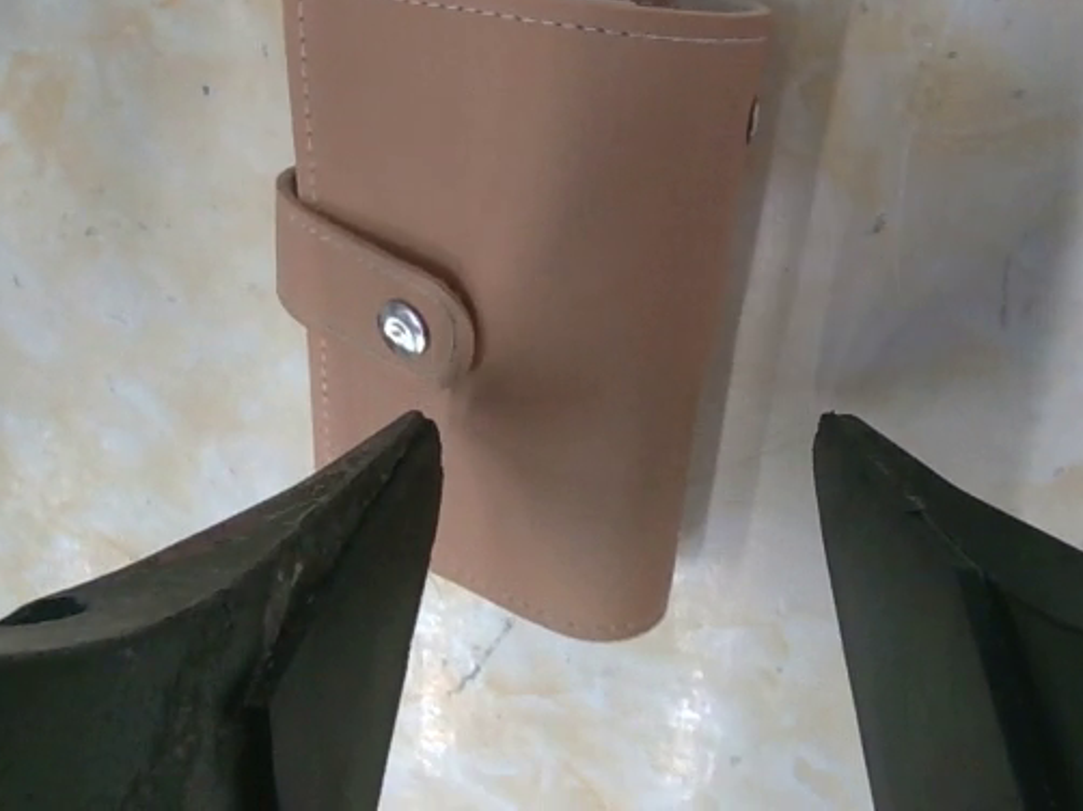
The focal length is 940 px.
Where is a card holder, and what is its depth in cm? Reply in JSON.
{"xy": [525, 100], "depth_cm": 12.9}
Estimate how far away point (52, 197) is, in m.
0.20
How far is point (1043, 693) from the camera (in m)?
0.07
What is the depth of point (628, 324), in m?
0.14
